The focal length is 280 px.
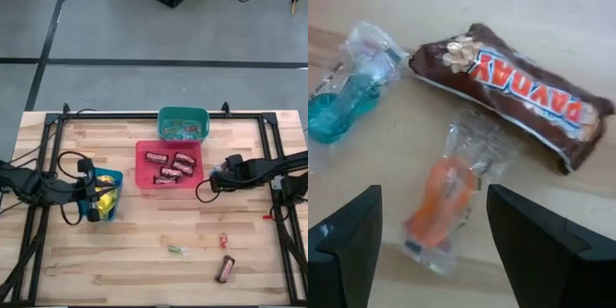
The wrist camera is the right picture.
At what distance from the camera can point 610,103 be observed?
0.483 feet

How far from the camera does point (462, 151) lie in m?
0.150

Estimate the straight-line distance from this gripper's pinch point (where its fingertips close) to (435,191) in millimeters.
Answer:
36

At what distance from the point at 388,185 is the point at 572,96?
0.323 feet

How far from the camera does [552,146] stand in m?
0.133

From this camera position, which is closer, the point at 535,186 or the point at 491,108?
the point at 491,108

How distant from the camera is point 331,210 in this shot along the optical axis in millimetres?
135

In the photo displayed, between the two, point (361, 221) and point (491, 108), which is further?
point (491, 108)

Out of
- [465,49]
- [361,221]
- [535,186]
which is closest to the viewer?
[361,221]

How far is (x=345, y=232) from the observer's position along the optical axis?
64mm

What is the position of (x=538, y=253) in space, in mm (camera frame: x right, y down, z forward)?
(20, 26, 79)

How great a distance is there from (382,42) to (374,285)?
4.99 inches

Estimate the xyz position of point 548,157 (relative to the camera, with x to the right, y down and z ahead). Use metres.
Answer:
(0.045, 0.002, 0.158)

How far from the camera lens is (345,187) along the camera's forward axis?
137mm

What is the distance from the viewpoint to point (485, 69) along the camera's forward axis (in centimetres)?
12.9

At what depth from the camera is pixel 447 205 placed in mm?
147

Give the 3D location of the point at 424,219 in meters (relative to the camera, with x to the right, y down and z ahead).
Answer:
(-0.020, 0.034, 0.143)

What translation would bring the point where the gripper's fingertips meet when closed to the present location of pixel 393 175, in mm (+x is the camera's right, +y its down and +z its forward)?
(-28, -7, 32)

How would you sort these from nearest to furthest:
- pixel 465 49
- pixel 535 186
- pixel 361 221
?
pixel 361 221 < pixel 465 49 < pixel 535 186

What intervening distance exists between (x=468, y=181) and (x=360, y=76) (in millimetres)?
77

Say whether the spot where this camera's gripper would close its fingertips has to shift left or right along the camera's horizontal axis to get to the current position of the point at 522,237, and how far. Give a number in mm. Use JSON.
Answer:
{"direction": "right", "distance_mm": 25}

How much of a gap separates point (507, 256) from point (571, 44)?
12.5 cm

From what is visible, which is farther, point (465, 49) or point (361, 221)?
point (465, 49)

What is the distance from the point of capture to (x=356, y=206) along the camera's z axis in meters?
0.080

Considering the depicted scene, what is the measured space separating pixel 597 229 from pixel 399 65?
5.39 inches

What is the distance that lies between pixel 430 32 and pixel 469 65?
3.8 centimetres

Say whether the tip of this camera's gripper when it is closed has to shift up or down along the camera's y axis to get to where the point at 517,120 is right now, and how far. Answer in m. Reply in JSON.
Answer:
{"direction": "up", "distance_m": 0.033}
